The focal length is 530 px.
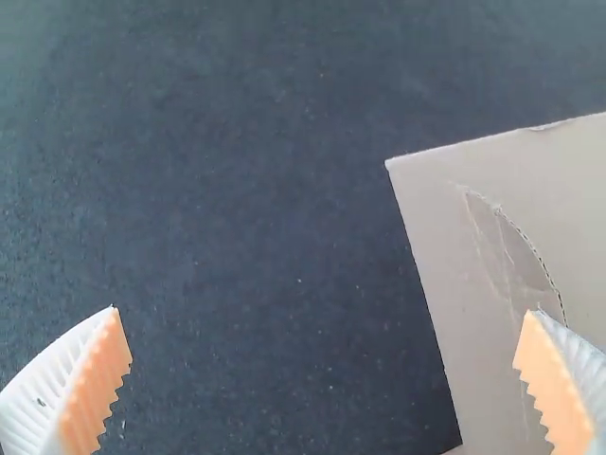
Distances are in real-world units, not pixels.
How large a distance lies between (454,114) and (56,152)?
0.299 metres

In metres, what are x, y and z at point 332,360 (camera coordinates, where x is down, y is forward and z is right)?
(0.069, 0.288, 0.003)

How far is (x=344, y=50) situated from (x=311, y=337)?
9.11 inches

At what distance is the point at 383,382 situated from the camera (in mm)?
285

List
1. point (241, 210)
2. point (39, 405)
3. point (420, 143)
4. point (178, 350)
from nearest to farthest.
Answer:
point (39, 405)
point (178, 350)
point (241, 210)
point (420, 143)

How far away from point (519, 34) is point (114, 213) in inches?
15.61

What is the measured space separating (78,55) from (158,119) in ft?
0.377

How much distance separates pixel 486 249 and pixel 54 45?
38.9 cm

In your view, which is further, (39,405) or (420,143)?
(420,143)

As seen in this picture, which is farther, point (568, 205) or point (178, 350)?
point (178, 350)

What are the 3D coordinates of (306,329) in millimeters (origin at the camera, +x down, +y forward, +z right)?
(52, 294, -12)

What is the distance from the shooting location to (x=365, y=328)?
29.9 centimetres

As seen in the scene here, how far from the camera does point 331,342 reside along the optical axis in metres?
0.292

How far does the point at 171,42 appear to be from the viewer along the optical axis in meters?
0.380

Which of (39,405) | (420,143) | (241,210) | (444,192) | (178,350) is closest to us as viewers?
(39,405)

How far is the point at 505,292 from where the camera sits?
0.629 feet

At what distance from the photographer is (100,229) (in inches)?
11.94

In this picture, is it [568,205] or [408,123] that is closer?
[568,205]

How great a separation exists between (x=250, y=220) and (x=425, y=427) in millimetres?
163

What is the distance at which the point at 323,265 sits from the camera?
312mm

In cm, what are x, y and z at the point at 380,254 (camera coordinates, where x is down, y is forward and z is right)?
(1.1, 32.1, 3.3)

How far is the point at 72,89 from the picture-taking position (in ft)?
1.145

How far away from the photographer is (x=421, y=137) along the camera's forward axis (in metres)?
0.366
